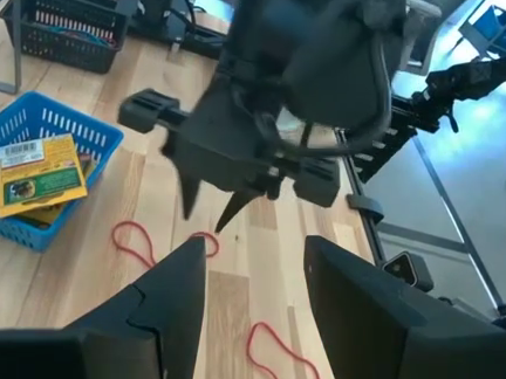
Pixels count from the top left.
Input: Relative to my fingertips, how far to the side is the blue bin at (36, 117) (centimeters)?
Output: Left by 21.8 cm
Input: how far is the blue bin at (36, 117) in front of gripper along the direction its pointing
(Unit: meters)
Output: 0.318 m
